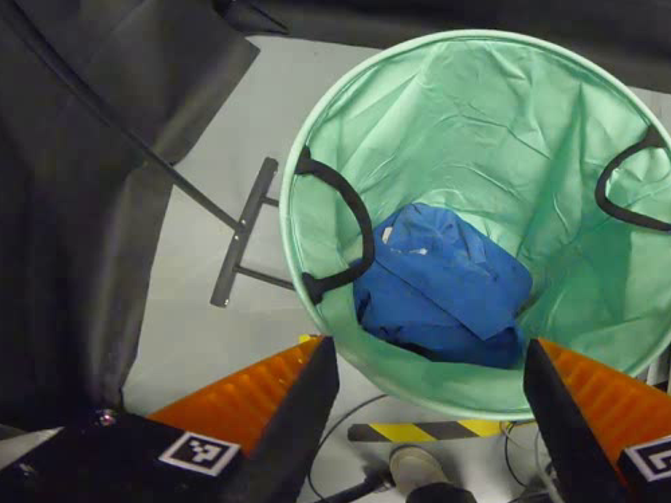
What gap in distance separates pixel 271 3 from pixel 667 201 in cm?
83.2

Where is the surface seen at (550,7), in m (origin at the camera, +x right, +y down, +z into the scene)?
(0.402, -0.531, 0.626)

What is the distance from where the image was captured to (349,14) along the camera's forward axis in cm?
75.7

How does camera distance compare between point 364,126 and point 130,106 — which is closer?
point 364,126

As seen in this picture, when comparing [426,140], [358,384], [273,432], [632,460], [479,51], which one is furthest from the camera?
[358,384]

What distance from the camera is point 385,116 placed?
41.5cm

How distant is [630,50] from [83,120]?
1158 millimetres

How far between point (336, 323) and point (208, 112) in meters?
0.721

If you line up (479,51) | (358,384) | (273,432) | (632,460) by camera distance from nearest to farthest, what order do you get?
(632,460)
(273,432)
(479,51)
(358,384)

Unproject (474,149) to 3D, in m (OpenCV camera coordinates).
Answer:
(0.191, -0.159, 0.556)

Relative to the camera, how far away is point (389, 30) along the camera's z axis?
78.1cm

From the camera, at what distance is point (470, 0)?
66.0cm

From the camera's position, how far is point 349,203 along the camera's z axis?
0.386m

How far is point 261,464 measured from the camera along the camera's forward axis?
3.36 inches

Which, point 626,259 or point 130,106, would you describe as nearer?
point 626,259

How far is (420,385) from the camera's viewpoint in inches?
12.63

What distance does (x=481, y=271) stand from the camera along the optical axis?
63.3cm

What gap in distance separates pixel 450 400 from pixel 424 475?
0.359 m

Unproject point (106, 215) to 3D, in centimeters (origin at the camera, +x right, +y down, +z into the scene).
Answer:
(-48.1, -5.6, 80.6)

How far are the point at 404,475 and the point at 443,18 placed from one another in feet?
3.072

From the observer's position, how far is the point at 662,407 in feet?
0.271

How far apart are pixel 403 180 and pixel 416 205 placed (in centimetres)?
11.5

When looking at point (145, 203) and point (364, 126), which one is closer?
point (364, 126)
